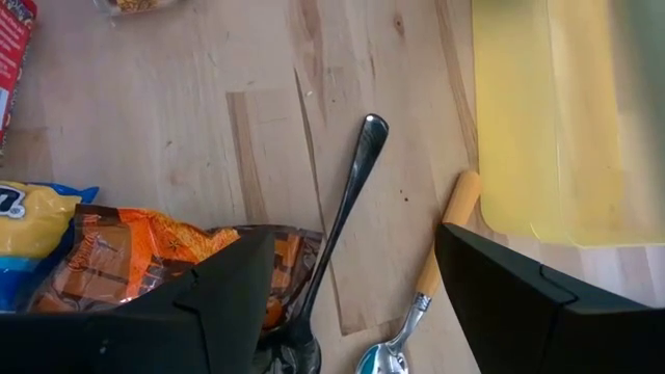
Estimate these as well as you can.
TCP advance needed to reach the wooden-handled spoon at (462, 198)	122 mm
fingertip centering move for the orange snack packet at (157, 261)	93 mm to the left, 34 mm down
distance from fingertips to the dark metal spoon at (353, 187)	106 mm
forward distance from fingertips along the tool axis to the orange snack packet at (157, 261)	40 mm
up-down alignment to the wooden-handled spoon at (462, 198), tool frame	36 mm down
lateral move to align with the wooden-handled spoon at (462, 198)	82 mm to the right
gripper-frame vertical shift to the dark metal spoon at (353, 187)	20 mm down
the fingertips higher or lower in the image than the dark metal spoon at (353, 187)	lower
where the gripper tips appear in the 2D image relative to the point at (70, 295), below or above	above
